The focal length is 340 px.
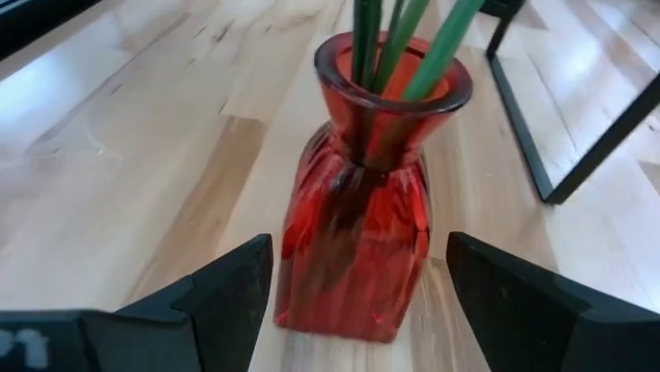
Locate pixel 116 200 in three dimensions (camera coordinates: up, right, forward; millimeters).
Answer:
(-8, -112, 176)

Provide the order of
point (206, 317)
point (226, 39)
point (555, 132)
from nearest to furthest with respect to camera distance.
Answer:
point (206, 317) → point (555, 132) → point (226, 39)

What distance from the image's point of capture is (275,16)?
0.349 meters

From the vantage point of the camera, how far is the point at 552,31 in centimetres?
39.3

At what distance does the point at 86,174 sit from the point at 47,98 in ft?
0.285

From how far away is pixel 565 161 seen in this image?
0.762 ft

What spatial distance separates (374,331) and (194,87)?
21.3 cm

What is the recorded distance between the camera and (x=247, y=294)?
3.17 inches

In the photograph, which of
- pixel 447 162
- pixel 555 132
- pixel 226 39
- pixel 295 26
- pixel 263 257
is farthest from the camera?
pixel 295 26

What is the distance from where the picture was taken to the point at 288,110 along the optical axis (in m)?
0.242

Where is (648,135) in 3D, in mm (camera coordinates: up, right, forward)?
(41, 254, 264)

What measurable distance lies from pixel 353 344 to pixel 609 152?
0.518ft

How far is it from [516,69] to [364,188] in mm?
306

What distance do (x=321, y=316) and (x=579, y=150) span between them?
0.759 ft

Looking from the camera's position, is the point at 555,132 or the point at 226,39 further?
the point at 226,39

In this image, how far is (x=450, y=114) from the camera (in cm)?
7.0

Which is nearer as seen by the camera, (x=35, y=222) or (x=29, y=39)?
(x=35, y=222)

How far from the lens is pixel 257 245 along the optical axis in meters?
0.094

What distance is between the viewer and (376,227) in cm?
9.7

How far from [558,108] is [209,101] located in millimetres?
282

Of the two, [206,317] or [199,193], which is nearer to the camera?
[206,317]

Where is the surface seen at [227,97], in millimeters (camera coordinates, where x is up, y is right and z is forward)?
(64, -75, 246)

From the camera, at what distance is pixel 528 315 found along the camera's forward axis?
6.8 cm
